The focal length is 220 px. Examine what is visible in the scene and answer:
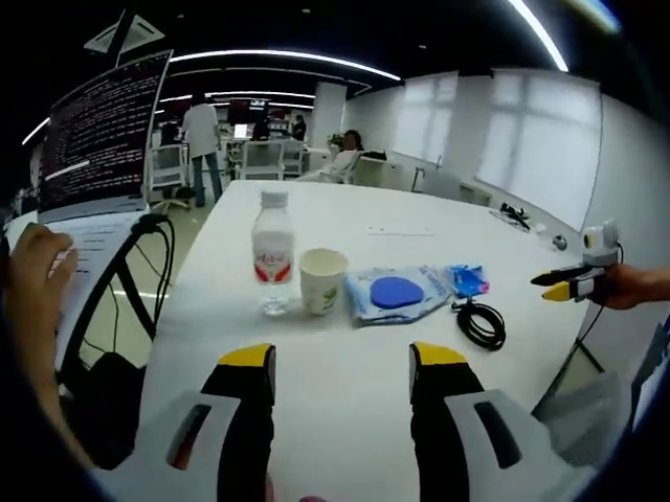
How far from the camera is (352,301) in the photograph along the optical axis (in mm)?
362

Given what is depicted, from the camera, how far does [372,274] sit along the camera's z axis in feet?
1.384

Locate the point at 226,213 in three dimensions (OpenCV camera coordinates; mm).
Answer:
(-352, -113, 604)

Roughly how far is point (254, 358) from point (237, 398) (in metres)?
0.029

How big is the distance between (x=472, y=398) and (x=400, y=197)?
46.17 inches

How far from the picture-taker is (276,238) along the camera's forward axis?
0.253 meters

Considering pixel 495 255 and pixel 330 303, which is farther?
pixel 495 255

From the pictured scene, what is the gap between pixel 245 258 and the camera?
422mm

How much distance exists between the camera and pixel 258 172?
226.9 centimetres

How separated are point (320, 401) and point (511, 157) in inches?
122.78

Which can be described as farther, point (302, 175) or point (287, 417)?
point (302, 175)

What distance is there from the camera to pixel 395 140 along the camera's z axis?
424.4 cm

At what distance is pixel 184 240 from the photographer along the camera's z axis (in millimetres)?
1831

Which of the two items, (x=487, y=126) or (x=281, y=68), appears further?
(x=281, y=68)

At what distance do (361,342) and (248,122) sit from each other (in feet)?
11.148

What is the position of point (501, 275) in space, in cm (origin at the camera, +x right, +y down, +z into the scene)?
(47.5, 7.3, 53.6)

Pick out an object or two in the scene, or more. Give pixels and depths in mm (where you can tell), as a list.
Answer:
- blue patterned packet (468, 280): 468 mm
- blue disc (398, 292): 384 mm
- paper cup (322, 280): 281 mm
- white table (345, 377): 238 mm
- red label (273, 252): 254 mm
- coiled black cable (481, 323)

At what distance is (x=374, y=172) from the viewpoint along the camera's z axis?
135.20 inches
